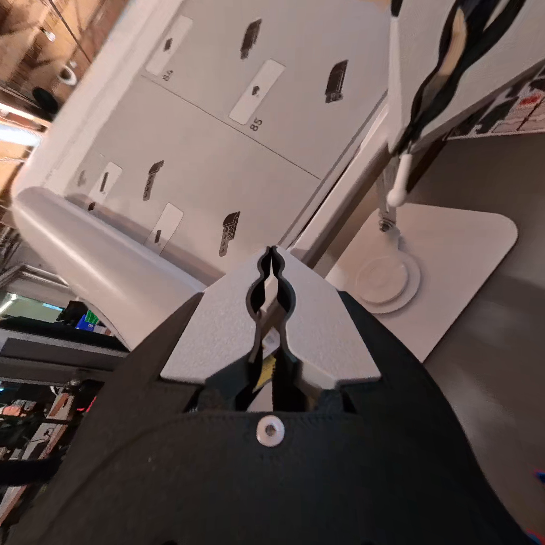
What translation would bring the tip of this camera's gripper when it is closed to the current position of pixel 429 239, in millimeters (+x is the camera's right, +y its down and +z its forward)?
(185, -23, 118)

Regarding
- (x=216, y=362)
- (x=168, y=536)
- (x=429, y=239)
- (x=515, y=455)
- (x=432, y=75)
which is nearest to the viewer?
(x=168, y=536)

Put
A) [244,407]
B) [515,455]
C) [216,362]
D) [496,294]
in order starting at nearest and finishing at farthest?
[216,362]
[515,455]
[496,294]
[244,407]

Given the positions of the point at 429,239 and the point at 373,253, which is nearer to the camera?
the point at 429,239

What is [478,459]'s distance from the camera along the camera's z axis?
17.0cm

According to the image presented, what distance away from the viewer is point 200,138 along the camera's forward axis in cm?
17.5

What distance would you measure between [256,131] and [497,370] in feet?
0.871

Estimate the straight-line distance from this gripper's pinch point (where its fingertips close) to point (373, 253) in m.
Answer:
0.212

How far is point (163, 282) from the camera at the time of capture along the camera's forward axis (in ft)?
0.469

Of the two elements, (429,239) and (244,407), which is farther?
(244,407)

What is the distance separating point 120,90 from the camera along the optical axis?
7.83 inches

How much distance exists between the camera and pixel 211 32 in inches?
6.96

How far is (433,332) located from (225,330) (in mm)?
231

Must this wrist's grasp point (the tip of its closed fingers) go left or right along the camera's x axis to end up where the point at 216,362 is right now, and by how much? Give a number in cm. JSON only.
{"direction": "left", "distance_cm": 1.7}

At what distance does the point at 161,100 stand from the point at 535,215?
347 millimetres

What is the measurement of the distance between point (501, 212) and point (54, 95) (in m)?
7.021

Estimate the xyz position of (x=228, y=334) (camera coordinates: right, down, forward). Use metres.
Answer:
(-0.015, 0.021, 0.076)

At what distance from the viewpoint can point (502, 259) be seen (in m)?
0.215

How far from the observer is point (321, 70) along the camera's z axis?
15.8 centimetres

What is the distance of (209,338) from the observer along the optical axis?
7.5 centimetres

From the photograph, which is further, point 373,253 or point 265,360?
point 373,253

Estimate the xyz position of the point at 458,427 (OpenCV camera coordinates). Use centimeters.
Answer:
(4.3, 3.6, 5.3)

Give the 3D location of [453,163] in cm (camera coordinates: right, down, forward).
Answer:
(23.5, -14.2, 29.8)

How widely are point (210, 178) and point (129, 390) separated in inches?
5.92

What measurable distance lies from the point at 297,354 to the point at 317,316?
0.060 ft

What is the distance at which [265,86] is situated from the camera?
16.6 cm

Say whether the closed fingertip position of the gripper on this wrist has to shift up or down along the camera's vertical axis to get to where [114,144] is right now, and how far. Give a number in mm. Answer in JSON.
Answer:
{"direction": "up", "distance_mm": 92}
